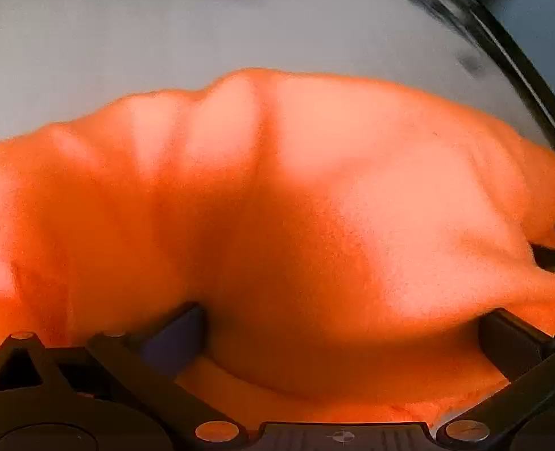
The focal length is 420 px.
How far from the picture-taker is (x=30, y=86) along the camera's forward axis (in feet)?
0.621

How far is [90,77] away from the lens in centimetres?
20.7

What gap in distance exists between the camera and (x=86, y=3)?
0.231 metres

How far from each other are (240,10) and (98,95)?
13.9 centimetres

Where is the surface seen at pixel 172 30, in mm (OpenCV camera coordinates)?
(-72, -123, 248)

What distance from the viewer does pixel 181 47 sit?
0.243 metres

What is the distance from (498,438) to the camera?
0.184 ft

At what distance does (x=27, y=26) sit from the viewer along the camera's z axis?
205 mm

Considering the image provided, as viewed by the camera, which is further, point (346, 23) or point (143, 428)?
point (346, 23)

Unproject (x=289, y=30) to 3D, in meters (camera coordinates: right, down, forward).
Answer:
(0.005, -0.146, 0.296)

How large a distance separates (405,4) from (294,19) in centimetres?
19.2

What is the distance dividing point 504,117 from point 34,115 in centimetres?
41.2

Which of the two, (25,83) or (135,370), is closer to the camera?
(135,370)

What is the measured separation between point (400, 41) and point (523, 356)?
342 millimetres

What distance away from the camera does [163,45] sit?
23.9 centimetres

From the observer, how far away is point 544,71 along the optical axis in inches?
15.71

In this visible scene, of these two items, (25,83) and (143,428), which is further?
(25,83)
